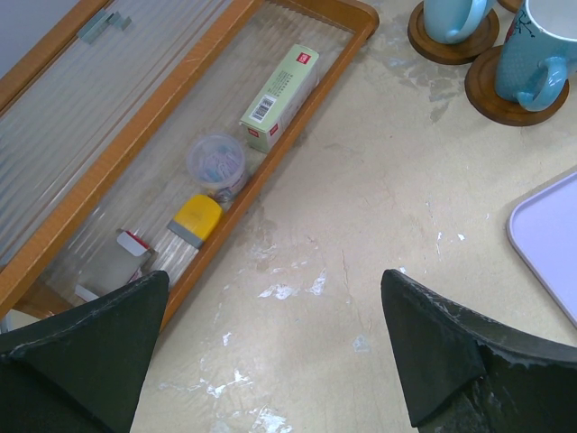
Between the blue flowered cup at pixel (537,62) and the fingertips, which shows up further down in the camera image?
the fingertips
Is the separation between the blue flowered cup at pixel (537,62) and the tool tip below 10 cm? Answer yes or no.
no
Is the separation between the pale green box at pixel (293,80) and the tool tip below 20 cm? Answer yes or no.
no
